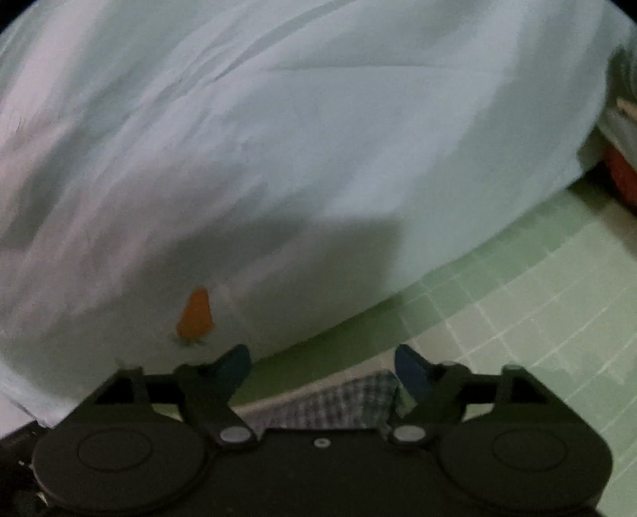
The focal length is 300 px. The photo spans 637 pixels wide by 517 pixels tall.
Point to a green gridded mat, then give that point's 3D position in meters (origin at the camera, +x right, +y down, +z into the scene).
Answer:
(538, 318), at (0.213, 0.041, 0.239)

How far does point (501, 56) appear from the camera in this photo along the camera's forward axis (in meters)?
0.125

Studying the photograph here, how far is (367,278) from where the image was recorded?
233 millimetres

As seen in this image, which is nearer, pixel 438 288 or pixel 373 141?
pixel 373 141

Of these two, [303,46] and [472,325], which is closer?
[303,46]

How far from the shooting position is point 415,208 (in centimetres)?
19.3

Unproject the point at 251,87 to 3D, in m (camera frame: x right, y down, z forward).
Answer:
(-0.033, -0.087, 0.113)

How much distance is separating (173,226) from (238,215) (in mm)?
38

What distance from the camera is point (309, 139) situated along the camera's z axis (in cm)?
13.6

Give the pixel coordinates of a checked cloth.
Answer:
[339,402]

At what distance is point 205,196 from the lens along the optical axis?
5.54 inches

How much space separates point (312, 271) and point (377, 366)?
0.142 m

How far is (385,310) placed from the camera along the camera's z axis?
0.336 m

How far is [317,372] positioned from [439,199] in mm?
210

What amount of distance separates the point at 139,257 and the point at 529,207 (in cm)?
34.4

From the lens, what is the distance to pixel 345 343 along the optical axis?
0.322m

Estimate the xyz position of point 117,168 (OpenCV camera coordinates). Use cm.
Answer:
(-10.7, -5.7, 11.9)

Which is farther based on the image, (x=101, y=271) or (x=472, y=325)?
(x=472, y=325)

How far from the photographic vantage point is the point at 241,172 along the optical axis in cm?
13.8
